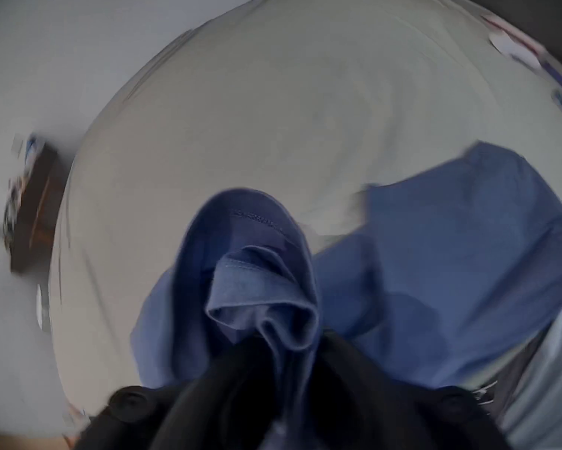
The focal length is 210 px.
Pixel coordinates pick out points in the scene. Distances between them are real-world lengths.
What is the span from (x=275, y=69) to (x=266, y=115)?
107 mm

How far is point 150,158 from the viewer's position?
322 mm

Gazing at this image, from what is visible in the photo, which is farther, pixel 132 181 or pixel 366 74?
pixel 132 181

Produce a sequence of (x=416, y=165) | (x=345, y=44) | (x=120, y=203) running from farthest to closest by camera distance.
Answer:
(x=120, y=203) > (x=345, y=44) > (x=416, y=165)

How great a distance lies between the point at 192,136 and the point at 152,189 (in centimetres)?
10.0

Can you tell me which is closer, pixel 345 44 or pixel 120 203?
pixel 345 44

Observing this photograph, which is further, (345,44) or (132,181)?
(132,181)

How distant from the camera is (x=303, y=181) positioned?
0.613 feet

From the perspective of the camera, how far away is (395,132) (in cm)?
16.5

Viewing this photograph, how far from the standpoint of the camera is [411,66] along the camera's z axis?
17.8cm

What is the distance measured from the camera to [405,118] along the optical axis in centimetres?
16.5

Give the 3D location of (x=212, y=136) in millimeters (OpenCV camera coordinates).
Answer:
(-94, -121, 263)

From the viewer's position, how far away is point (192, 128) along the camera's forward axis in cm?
29.3

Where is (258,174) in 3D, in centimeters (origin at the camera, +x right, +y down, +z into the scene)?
(-2.3, -5.1, 20.9)

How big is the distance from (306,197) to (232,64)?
340 millimetres

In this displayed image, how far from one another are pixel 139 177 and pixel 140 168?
0.023m

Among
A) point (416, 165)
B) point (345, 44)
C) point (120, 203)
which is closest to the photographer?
point (416, 165)

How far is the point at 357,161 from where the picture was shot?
0.564 ft

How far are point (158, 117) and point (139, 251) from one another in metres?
0.306

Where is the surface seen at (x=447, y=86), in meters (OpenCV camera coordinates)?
(0.184, -0.155, 0.153)

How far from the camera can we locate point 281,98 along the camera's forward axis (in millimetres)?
235

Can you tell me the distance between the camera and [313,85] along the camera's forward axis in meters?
0.223

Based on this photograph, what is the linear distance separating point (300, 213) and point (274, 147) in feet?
0.269
